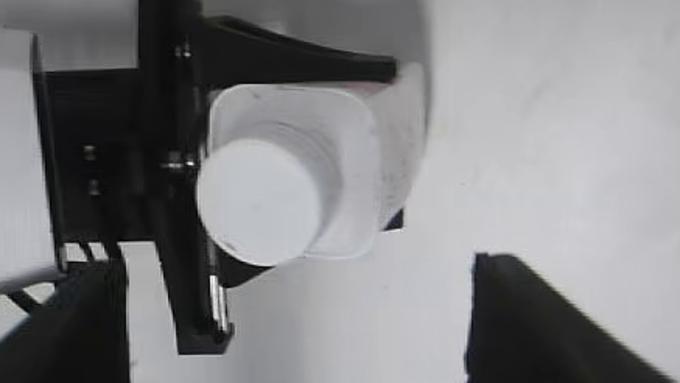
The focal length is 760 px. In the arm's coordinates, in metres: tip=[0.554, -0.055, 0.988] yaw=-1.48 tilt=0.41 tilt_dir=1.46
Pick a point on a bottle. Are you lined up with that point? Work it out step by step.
Bottle: at (368, 144)
Spot straight below the gripper: (494, 55)
Gap right in the picture ≈ -0.022 m
Gap up in the picture ≈ -0.009 m
Picture right, in the arm's axes = (cos(yaw), sin(yaw)) = (cos(-1.48), sin(-1.48)) = (0.091, -0.996)
Picture up, in the arm's axes = (-sin(yaw), cos(yaw)) = (0.996, 0.091)
Move = gap right × picture right + gap up × picture up = -0.022 × (0.091, -0.996) + (-0.009) × (0.996, 0.091) = (-0.011, 0.021) m
Goal = tip + move = (0.554, -0.055) + (-0.011, 0.021) = (0.543, -0.034) m
Length of the move = √((-0.011)² + 0.021²) = 0.024 m
Lined up (within 0.02 m)? 0.024 ≥ 0.02, so no
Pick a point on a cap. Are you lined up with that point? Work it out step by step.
Cap: at (260, 196)
Spot straight below the gripper: (494, 55)
Gap right in the picture ≈ -0.043 m
Gap up in the picture ≈ -0.017 m
Picture right, in the arm's axes = (cos(yaw), sin(yaw)) = (cos(-1.48), sin(-1.48)) = (0.091, -0.996)
Picture up, in the arm's axes = (-sin(yaw), cos(yaw)) = (0.996, 0.091)
Move = gap right × picture right + gap up × picture up = -0.043 × (0.091, -0.996) + (-0.017) × (0.996, 0.091) = (-0.021, 0.041) m
Goal = tip + move = (0.554, -0.055) + (-0.021, 0.041) = (0.533, -0.014) m
Length of the move = √((-0.021)² + 0.041²) = 0.046 m
Lined up (within 0.02 m)? 0.046 ≥ 0.02, so no
